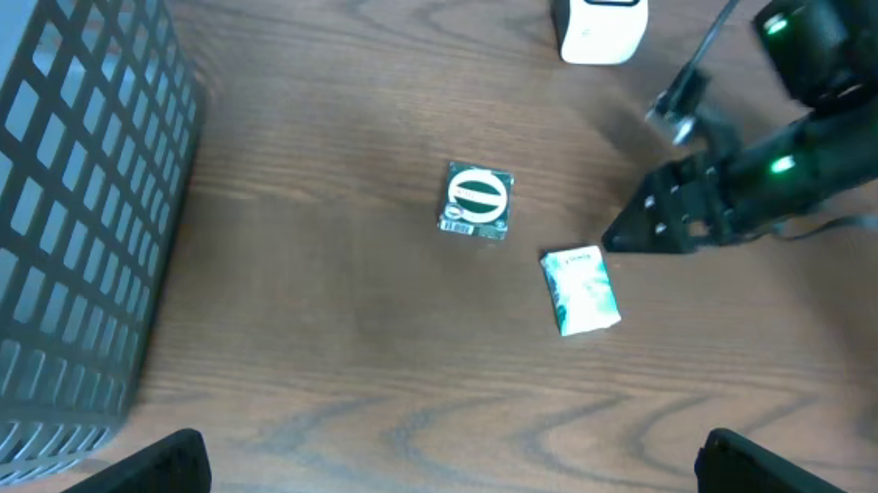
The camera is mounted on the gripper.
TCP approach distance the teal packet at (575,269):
35.7 centimeters.
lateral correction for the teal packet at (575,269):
Right.
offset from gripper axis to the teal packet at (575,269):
Right 11.7 centimeters, down 12.6 centimeters.
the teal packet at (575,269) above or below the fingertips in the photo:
Above.
